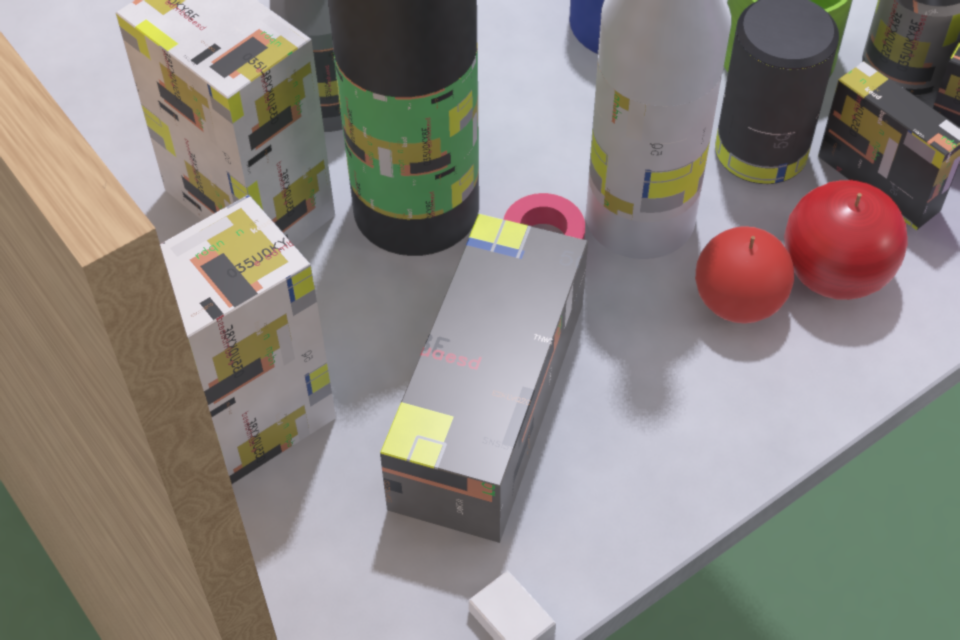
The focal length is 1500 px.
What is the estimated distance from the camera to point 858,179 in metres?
1.040

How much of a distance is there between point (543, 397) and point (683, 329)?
0.121 meters

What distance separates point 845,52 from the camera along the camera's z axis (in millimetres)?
1121

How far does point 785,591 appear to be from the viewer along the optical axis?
1865 millimetres

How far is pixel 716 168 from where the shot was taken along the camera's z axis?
1057 millimetres

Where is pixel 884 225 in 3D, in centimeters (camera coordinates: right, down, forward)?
(25.4, -5.9, 94.1)

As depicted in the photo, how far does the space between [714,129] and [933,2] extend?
0.561ft

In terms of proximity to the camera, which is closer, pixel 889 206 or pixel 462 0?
pixel 462 0

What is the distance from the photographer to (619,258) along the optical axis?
101.2cm

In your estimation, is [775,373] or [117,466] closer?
[117,466]

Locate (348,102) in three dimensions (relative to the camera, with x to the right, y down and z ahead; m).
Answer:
(-0.080, -0.133, 0.916)

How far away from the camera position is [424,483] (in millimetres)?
859

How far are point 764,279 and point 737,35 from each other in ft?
0.530

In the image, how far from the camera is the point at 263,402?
87.3cm

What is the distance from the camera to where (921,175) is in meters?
0.987

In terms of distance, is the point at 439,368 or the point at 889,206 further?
the point at 889,206

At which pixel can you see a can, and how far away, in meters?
[775, 89], 0.967 meters

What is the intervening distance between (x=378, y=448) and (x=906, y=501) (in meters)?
1.190
